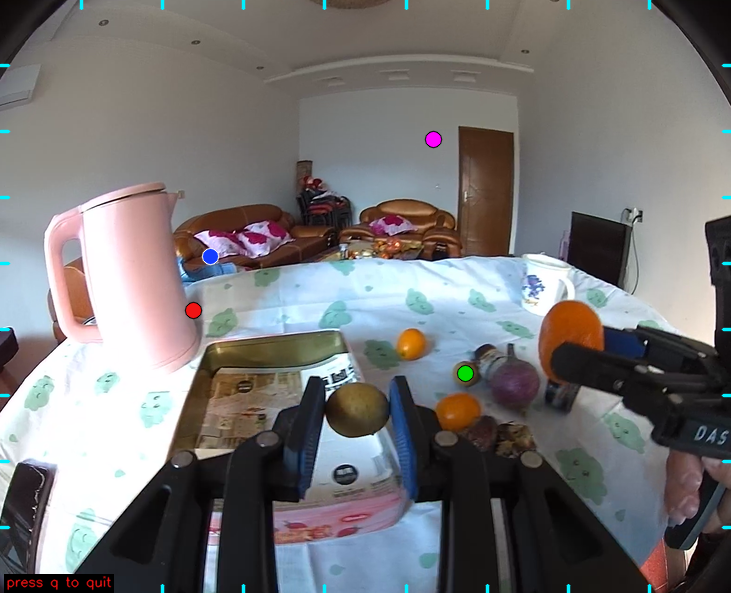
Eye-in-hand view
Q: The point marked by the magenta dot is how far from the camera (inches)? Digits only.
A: 150.4
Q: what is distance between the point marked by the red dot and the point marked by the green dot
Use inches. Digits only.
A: 16.0
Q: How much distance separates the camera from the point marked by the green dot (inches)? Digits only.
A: 10.8
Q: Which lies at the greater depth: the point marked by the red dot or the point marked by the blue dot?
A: point marked by the blue dot
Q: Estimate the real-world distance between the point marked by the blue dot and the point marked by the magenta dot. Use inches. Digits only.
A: 139.7
